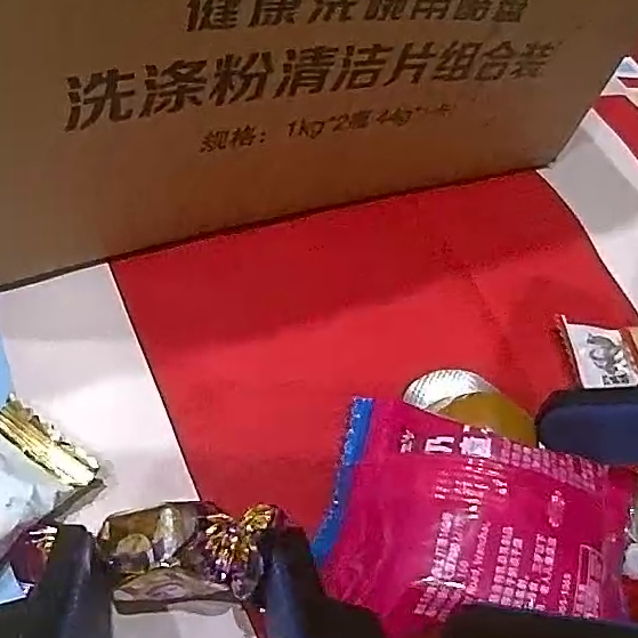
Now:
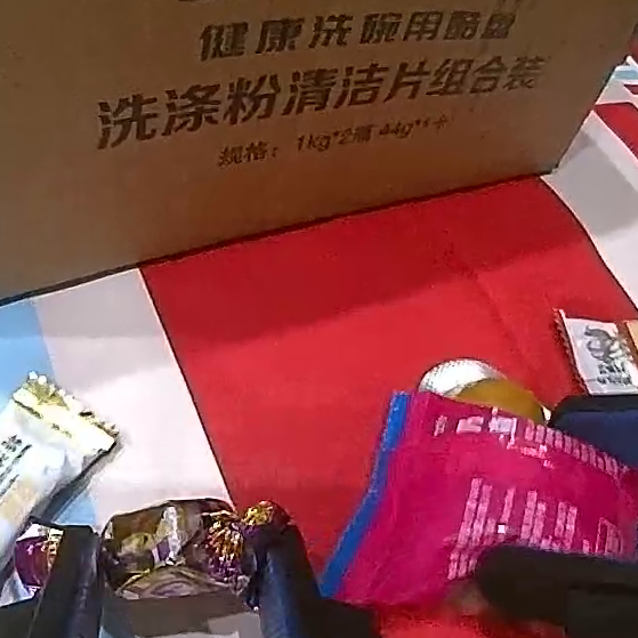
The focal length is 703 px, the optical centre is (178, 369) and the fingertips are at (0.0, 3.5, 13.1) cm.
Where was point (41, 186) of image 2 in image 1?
[0, 172]
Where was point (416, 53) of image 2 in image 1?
[422, 33]
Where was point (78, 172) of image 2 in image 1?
[42, 157]
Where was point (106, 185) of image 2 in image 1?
[74, 171]
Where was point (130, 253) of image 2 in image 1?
[99, 247]
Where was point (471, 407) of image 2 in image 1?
[447, 425]
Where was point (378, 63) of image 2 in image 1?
[381, 43]
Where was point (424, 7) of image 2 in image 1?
out of view
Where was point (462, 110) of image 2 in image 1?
[466, 97]
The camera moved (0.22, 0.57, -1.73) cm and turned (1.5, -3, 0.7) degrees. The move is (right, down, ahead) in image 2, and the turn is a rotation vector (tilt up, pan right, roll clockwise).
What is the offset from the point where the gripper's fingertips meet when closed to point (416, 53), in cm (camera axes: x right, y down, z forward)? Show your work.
In image 1: (422, 33)
Lens distortion: large, but it has little effect on this depth
Without the rotation = (422, 33) rotated by (-1.5, 3, -0.7) degrees = (457, 46)
Shift in x = 457 - 416 = 41 px
Pixels from centre = 457 - 178 = 279 px
Depth = (focal length · move right - pixels from centre · move ahead) / shift = (703 · 0.22 - 279 · (-1.73)) / 41 = (154.66 - (-482.67)) / 41 = 637.33 / 41 = 15.5 cm
Right of the camera ≈ 5.9 cm
Down from the camera ≈ -7.8 cm
From the fingertips = (right, down, depth) - fingertips = (5.9, -7.8, 15.5) - (0.0, 3.5, 13.1) = (5.9, -11.3, 2.4) cm
Is that point where the fingertips would close? no
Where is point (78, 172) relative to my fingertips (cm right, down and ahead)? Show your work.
In image 1: (42, 157)
Lens distortion: small
Without the rotation = (42, 157) rotated by (-1.5, 3, -0.7) degrees = (78, 180)
Shift in y = 180 - 172 = 8 px, too small to triangulate
Depth by eye ≈ 15.0 cm
Right of the camera ≈ -2.2 cm
Down from the camera ≈ -4.4 cm
From the fingertips = (right, down, depth) - fingertips = (-2.2, -4.4, 15.0) - (0.0, 3.5, 13.1) = (-2.2, -7.9, 1.9) cm
Is that point where the fingertips would close? no
